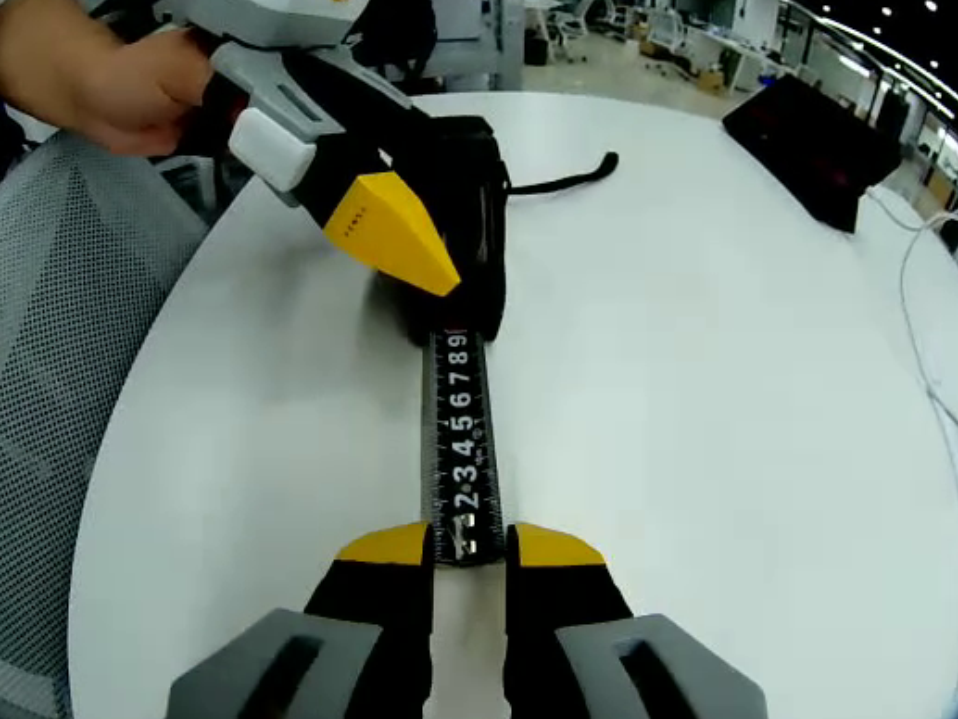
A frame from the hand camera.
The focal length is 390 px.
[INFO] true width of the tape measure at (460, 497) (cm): 2.3
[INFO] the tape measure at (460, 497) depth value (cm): 11.5
